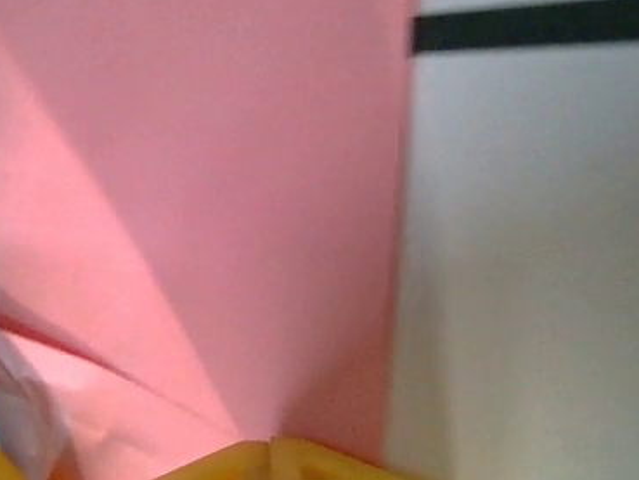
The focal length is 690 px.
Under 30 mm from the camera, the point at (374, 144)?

Nope

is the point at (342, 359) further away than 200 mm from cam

Nope

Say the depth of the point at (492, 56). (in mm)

66

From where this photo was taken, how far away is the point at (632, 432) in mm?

66

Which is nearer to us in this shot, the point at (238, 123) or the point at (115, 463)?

point at (238, 123)

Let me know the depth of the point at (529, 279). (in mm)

68

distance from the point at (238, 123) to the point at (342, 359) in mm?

32

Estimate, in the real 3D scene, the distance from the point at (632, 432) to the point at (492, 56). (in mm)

37

